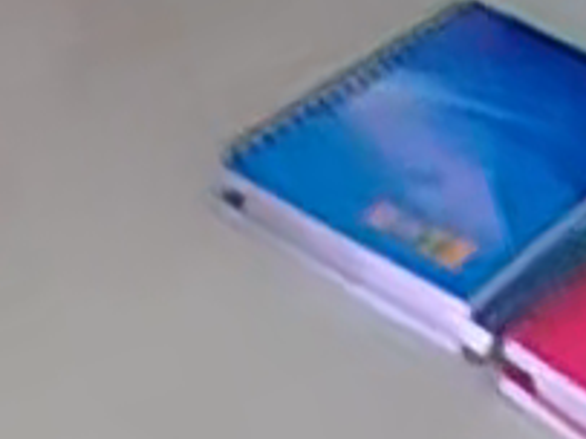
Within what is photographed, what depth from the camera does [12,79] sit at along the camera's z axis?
58.5 centimetres

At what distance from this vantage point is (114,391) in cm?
48.0

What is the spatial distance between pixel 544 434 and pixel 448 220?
0.074 meters

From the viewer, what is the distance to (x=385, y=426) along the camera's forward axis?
1.548ft

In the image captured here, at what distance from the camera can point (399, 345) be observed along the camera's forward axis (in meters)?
0.491

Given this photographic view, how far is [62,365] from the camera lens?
48.5 centimetres

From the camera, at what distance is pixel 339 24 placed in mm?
666

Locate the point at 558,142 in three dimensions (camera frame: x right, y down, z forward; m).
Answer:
(0.074, -0.021, 0.547)

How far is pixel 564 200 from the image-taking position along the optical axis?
0.529m

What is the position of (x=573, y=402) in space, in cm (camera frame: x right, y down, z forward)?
(6.6, 4.3, 46.9)

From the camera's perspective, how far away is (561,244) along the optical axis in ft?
1.704

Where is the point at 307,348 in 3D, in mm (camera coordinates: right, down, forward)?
(4, 32, 491)

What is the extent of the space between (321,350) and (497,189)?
0.252 feet

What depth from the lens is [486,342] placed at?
0.494 metres
